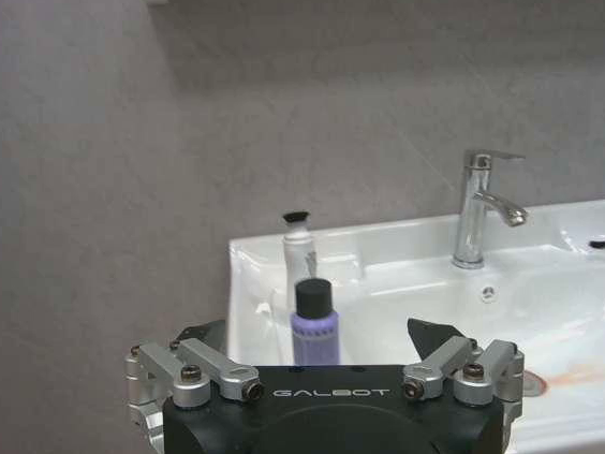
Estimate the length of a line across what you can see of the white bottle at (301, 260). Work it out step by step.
Real size ≈ 3.7 cm
Edges: (285, 261), (315, 260)
Apparent size = √((315 - 285)² + (261 - 260)²) = 30 px
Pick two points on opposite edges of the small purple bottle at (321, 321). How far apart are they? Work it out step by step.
Real size ≈ 4.2 cm
Edges: (291, 321), (338, 321)
Apparent size = 338 - 291 = 47 px
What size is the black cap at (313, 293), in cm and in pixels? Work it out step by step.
Real size ≈ 3.7 cm
Edges: (313, 278), (314, 319)
Apparent size = √((314 - 313)² + (319 - 278)²) = 41 px
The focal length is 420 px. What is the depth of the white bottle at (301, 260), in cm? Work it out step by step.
Distance from the camera = focal length · real size / apparent size = 420 · 3.7 / 30 = 51.8 cm
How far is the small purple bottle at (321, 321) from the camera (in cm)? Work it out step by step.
Distance from the camera = focal length · real size / apparent size = 420 · 4.2 / 47 = 37.5 cm
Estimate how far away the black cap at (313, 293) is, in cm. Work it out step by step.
Distance from the camera = focal length · real size / apparent size = 420 · 3.7 / 41 = 37.9 cm
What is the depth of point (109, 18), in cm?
59.0
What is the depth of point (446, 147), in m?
0.70
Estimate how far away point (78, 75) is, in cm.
60.5
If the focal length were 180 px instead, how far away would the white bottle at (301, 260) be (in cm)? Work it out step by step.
Distance from the camera = focal length · real size / apparent size = 180 · 3.7 / 30 = 22.2 cm
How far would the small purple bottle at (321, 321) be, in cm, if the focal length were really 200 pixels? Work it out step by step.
Distance from the camera = focal length · real size / apparent size = 200 · 4.2 / 47 = 17.9 cm
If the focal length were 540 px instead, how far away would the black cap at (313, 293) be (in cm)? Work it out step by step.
Distance from the camera = focal length · real size / apparent size = 540 · 3.7 / 41 = 48.7 cm
